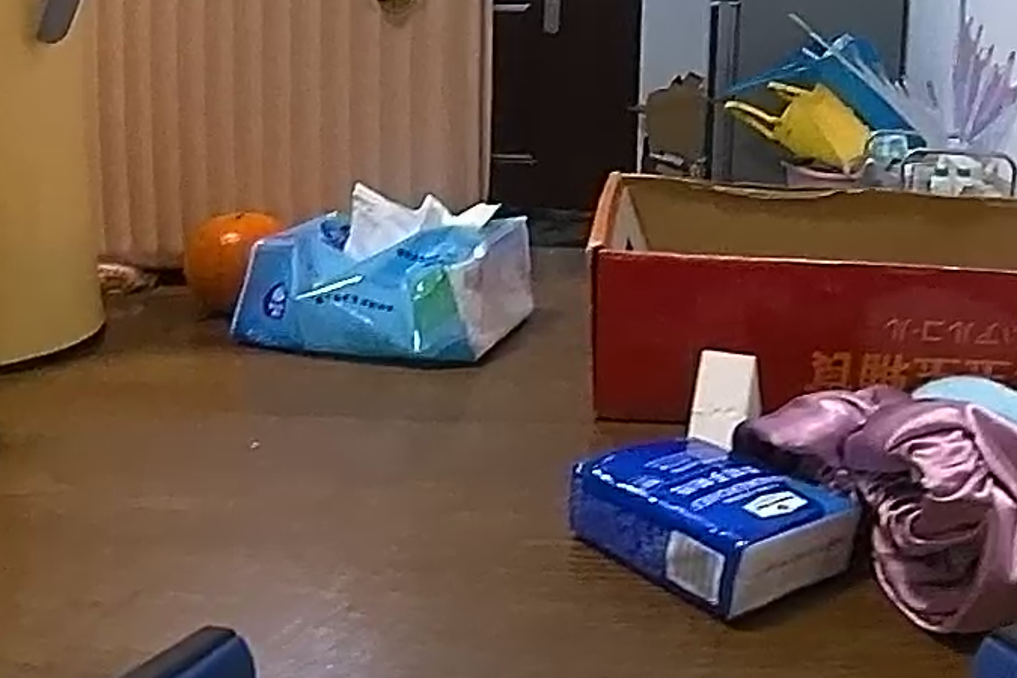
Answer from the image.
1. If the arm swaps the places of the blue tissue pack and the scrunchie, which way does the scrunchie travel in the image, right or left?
left
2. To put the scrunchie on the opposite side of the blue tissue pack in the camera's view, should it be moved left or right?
left
